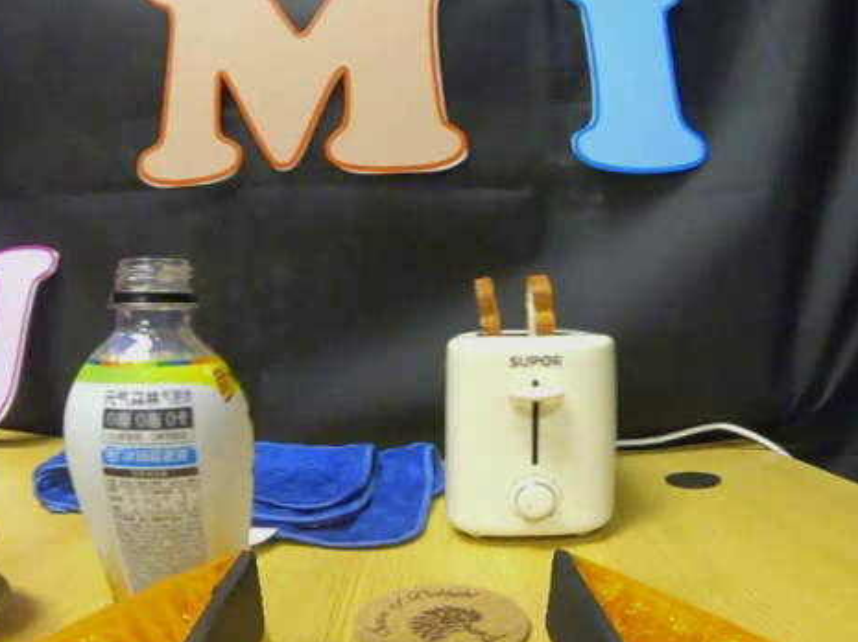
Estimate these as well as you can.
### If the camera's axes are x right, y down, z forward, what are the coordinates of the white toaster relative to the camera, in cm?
7.6, 6.5, 39.9

